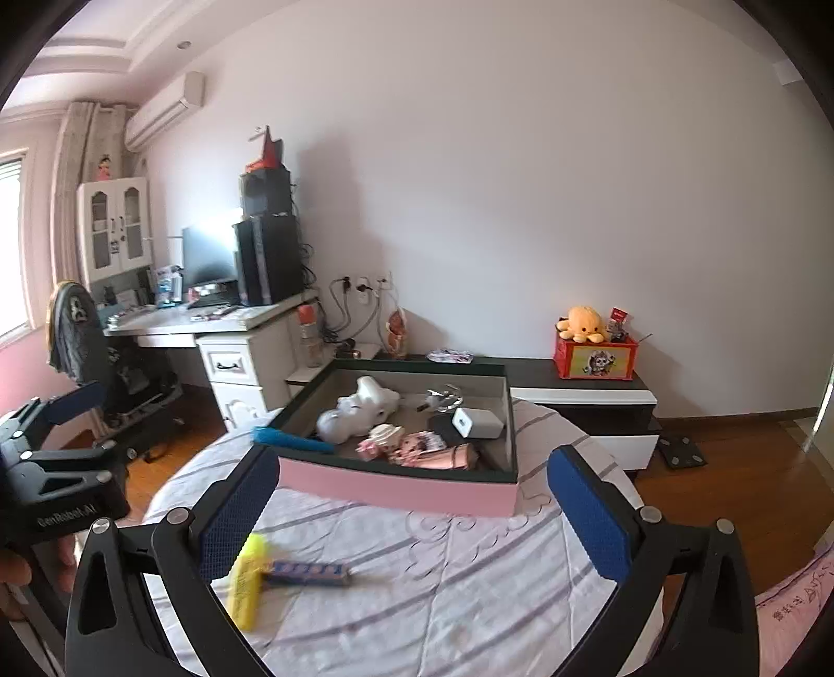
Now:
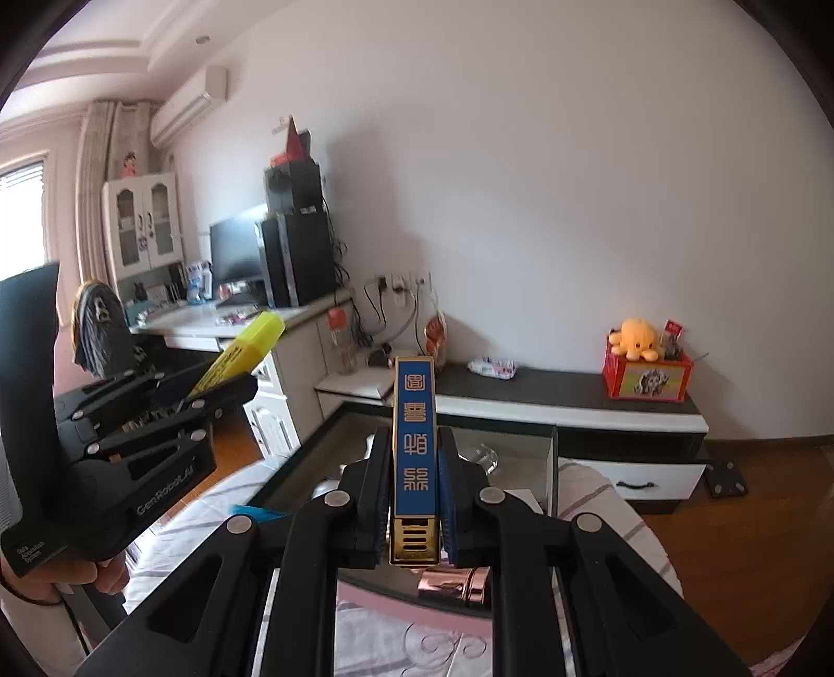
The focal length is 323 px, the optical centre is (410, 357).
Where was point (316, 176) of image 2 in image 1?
[287, 182]
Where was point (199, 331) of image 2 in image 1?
[174, 329]
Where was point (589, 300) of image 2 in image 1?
[538, 293]
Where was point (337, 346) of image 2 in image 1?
[306, 340]
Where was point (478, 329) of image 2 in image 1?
[436, 323]
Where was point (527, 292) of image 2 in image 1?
[480, 287]
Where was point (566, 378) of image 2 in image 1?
[519, 364]
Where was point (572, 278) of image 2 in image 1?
[522, 273]
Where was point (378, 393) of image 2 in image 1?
hidden
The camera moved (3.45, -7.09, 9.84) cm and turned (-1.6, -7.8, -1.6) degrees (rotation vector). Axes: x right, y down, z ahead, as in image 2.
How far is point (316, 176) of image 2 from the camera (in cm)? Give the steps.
In image 1: (287, 182)
Lens distortion: too large to triangulate
Depth by eye ≈ 113.9 cm
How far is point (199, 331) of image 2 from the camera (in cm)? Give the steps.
In image 1: (174, 329)
Lens distortion: too large to triangulate
Depth by eye ≈ 113.0 cm
